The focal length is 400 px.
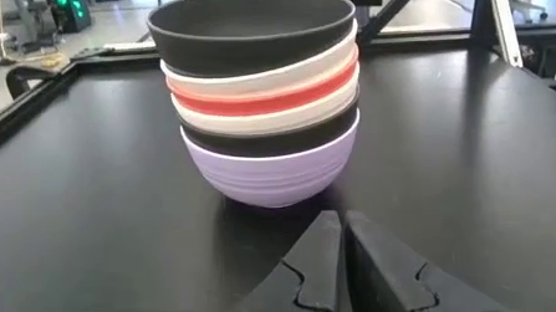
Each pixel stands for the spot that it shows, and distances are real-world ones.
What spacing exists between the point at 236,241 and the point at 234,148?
85 mm

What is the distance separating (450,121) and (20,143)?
525 mm

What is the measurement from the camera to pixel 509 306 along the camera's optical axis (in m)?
0.252

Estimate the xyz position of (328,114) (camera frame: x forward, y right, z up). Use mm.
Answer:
(287, 37, 29)

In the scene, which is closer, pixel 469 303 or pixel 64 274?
pixel 469 303

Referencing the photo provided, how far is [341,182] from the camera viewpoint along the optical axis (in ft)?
1.273

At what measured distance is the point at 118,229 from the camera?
0.357 metres

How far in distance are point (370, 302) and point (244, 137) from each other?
8.33 inches

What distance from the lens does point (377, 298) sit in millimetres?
73

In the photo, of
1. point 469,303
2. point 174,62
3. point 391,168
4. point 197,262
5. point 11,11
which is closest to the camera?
point 469,303

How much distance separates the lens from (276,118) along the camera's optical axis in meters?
0.273

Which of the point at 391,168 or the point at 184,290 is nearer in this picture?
the point at 184,290

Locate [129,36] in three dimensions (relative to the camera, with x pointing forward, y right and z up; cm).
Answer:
(395.2, -140.4, 114.0)

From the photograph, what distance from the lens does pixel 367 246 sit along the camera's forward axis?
8.1 centimetres

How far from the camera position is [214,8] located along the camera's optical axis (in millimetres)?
348

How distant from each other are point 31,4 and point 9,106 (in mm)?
4235

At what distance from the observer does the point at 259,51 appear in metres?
0.246

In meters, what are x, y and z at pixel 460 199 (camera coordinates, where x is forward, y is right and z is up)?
(0.348, 0.163, -0.039)

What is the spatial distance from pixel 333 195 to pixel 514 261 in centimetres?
15.6

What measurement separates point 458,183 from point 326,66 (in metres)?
0.191

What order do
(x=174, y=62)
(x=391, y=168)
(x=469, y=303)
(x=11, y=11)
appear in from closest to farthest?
(x=469, y=303)
(x=174, y=62)
(x=391, y=168)
(x=11, y=11)

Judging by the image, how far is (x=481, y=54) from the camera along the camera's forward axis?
0.667 meters

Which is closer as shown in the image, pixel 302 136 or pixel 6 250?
pixel 302 136
